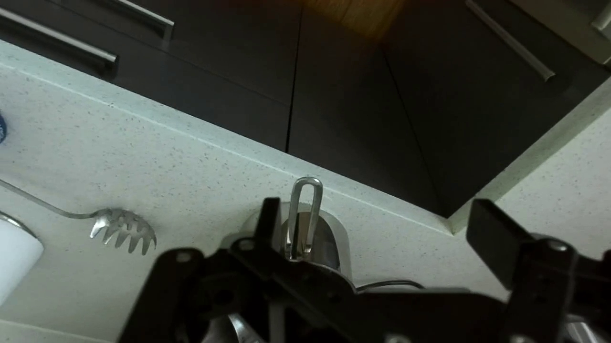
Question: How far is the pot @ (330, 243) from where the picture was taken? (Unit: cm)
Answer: The depth is 43.7cm.

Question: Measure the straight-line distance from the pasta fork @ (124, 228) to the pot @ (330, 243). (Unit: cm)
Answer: Best guess: 29.4cm.

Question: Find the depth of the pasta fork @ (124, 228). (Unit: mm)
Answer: It's roughly 497mm from the lens.

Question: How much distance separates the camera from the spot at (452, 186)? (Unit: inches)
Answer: Estimated at 21.9in.

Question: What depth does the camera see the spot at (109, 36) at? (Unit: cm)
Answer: Somewhere near 48.9cm.

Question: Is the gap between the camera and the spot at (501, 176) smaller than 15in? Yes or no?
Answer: no

